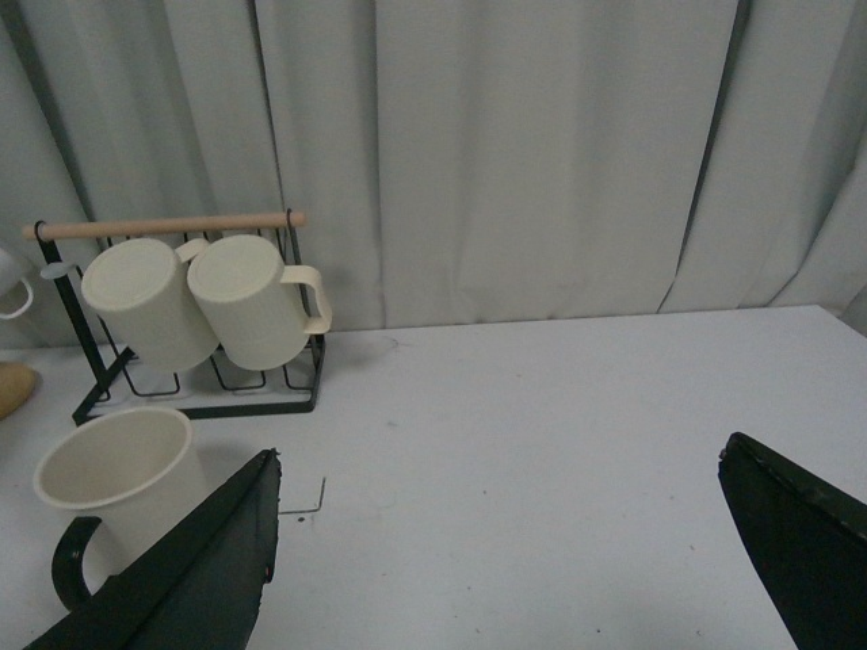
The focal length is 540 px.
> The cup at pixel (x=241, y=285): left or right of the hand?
Left
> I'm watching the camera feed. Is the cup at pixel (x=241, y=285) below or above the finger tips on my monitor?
Above
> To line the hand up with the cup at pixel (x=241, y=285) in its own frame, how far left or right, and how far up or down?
Left by 159 millimetres / down by 110 millimetres
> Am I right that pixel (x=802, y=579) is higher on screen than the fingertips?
No
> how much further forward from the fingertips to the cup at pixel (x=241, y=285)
~306 millimetres
